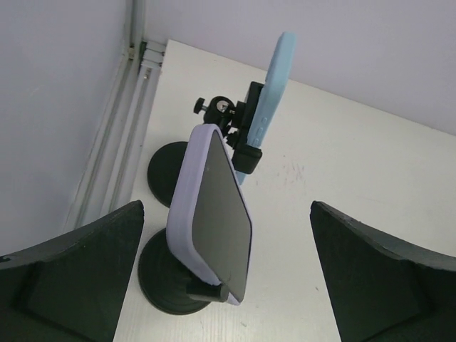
What's the fingertip-to-target distance if the target is the light blue-cased phone at pixel (278, 75)?
roughly 10.3 centimetres
How much more must the gripper move forward for its fingers to be level with the black phone stand at pixel (168, 284)?
roughly 3.0 centimetres
Where's the black phone stand at pixel (168, 284) relative to the claw, left or right?
left
